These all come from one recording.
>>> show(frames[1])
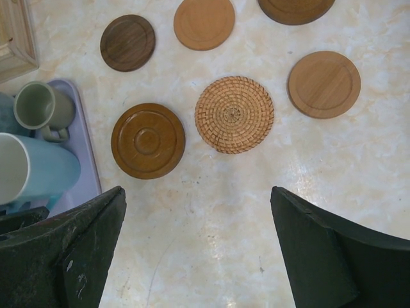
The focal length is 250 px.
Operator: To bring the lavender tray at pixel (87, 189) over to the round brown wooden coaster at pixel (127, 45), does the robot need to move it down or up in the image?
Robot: Up.
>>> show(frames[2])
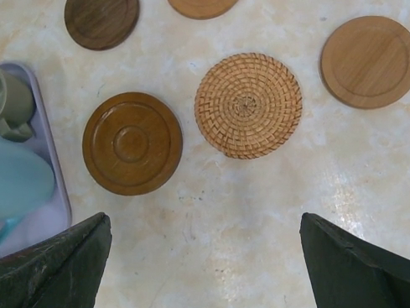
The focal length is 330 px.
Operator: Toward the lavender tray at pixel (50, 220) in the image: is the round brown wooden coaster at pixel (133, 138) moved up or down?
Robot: Down.
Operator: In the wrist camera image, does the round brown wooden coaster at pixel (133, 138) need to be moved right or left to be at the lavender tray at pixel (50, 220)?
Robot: Left.
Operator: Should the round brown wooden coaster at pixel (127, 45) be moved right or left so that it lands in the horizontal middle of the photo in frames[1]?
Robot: Right.
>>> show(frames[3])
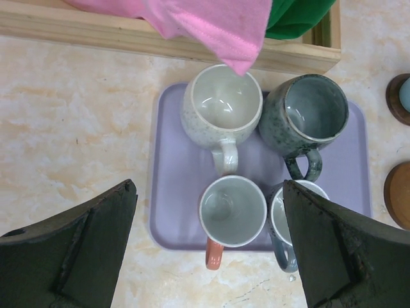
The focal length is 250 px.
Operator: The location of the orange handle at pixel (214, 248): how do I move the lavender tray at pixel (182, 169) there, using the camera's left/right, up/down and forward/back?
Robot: 4.0 centimetres right, then 7.5 centimetres down, then 8.0 centimetres back.
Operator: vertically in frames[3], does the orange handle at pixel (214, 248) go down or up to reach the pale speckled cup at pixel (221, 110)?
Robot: Up.
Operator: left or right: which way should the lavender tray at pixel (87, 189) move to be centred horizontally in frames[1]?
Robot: Right.
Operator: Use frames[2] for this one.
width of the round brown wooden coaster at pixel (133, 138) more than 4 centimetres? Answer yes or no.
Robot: Yes.
